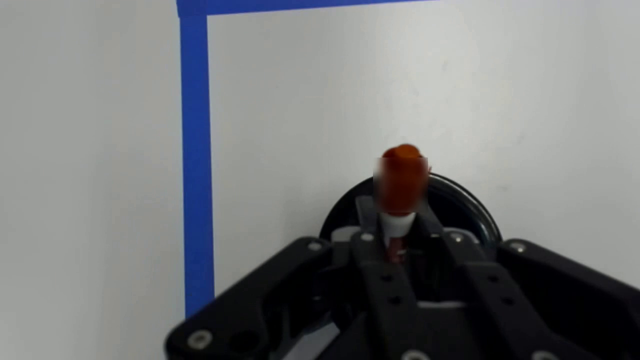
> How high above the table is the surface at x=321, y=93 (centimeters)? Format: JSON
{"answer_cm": 0.0}
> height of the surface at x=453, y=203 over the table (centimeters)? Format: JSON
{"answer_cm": 8.8}
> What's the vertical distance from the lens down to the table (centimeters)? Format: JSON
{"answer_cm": 29.5}
